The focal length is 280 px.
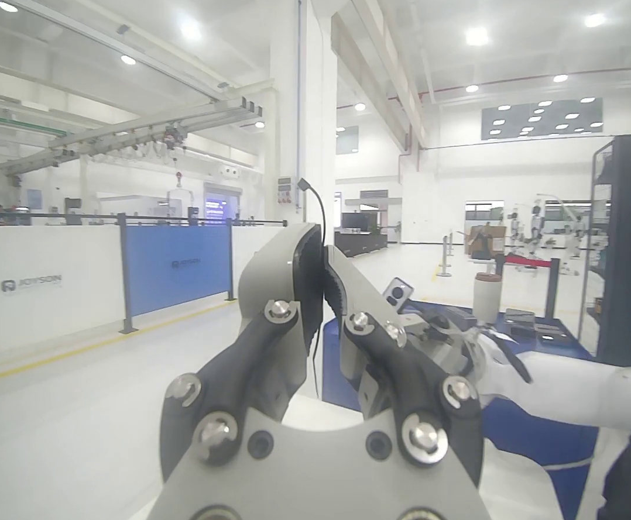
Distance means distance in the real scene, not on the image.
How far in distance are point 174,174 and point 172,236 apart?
2.503 m

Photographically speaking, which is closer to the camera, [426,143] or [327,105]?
[327,105]

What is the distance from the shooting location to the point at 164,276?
312.3 centimetres

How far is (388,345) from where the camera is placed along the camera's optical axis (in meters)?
0.082

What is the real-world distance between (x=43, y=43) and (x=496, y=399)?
6.561m

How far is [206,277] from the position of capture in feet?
11.809

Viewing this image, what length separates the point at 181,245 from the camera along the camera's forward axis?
3257mm

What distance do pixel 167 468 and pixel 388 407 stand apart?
0.054 m

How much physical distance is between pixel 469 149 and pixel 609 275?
21.356 feet

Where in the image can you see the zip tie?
(303, 185)

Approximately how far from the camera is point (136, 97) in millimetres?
4932

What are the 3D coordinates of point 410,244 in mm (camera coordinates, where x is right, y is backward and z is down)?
(2482, -7266, -416)

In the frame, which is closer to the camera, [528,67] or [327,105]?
[327,105]

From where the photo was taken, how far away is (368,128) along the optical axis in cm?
727.2

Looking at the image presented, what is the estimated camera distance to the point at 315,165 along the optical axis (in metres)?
4.690

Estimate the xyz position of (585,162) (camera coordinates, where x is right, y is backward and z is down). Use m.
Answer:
(6.188, -5.834, -2.217)

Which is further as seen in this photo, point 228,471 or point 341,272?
point 341,272

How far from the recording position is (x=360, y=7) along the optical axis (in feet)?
14.146
